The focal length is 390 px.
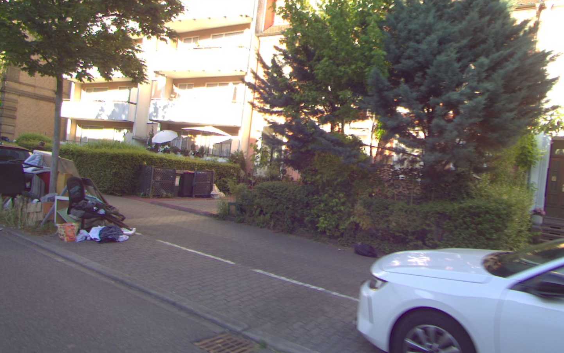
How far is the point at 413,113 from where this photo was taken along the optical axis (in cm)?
703

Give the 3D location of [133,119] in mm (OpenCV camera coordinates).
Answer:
(-9506, -3493, 25597)

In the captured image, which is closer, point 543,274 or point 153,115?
point 543,274

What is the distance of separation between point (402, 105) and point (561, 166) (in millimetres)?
9814

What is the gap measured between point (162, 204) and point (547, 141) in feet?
43.2

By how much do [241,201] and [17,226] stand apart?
5218 millimetres

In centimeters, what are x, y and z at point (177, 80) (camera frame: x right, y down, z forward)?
(-640, -568, 2434)

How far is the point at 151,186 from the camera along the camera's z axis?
14520 mm

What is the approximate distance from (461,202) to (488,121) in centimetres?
160

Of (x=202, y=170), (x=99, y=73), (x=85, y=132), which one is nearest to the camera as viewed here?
(x=99, y=73)

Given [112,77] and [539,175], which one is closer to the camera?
[112,77]

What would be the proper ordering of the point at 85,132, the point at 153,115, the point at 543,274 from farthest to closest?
the point at 85,132 > the point at 153,115 > the point at 543,274

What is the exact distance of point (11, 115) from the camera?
32007mm

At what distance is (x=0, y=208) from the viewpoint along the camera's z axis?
7.81 metres

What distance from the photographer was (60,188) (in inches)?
323

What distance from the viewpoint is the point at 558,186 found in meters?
13.2

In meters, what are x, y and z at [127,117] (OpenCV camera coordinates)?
(-9.77, -3.61, 25.36)

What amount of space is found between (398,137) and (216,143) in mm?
15975

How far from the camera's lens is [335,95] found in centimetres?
871

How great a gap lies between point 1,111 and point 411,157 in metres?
34.5

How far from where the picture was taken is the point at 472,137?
7.63m

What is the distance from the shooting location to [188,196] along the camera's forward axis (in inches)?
645

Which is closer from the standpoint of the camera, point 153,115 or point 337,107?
point 337,107
